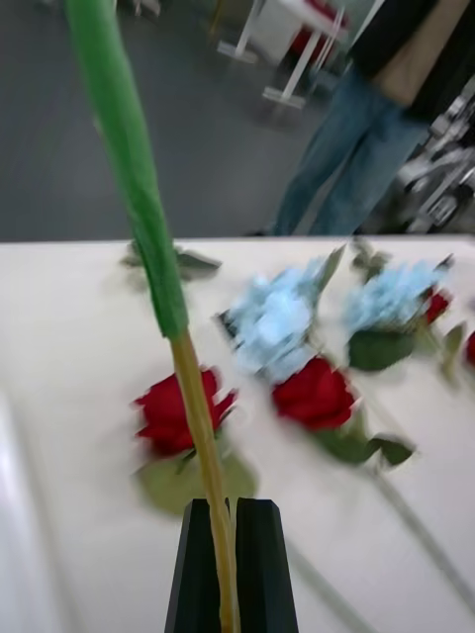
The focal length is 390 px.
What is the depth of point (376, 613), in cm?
32.4
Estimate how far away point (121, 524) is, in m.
0.291
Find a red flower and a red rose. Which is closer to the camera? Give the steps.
Red flower: pixel (317, 397), depth ~ 37.8 cm
Red rose: pixel (437, 304), depth ~ 60.9 cm
Depths: 37.8 < 60.9
Closer: red flower
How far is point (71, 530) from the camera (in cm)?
27.6
